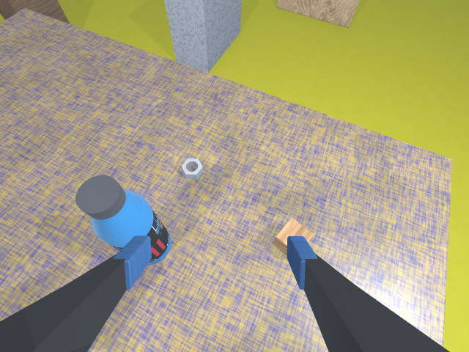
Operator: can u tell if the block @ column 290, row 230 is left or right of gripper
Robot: Right.
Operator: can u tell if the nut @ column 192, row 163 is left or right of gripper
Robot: Left.
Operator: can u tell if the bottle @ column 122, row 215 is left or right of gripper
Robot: Left.
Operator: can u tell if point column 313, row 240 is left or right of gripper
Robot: Right.
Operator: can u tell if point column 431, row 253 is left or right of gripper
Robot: Right.
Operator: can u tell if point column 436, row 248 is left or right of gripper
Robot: Right.
